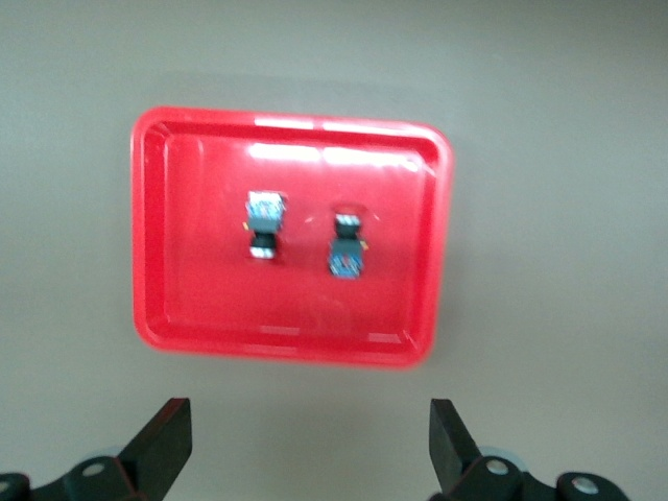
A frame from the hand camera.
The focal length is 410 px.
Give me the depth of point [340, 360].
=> 450 mm
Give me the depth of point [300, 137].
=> 428 mm
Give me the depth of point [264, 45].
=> 422 mm
